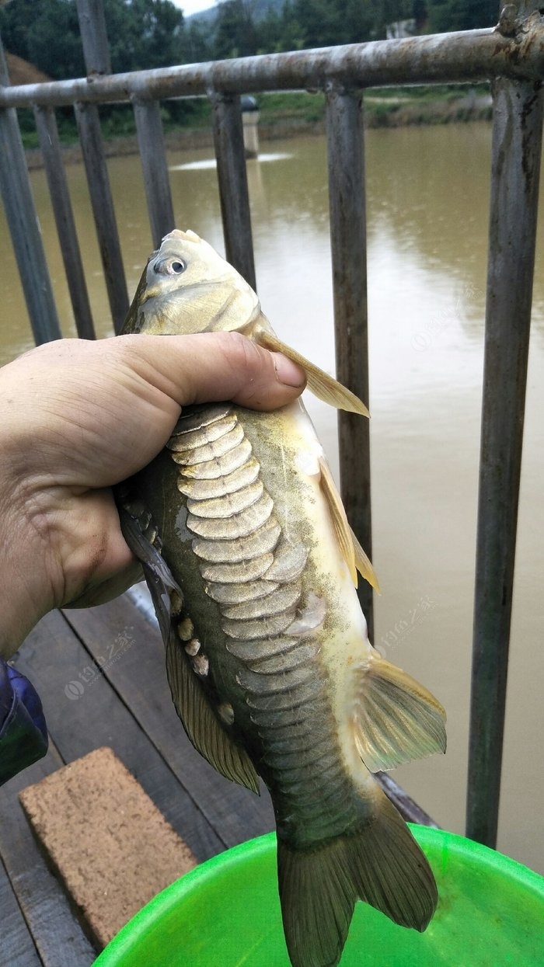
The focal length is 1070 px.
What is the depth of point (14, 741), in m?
0.978
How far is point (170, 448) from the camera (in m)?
1.054
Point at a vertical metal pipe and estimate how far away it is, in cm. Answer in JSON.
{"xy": [501, 433], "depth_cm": 107.2}
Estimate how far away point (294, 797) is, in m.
1.004
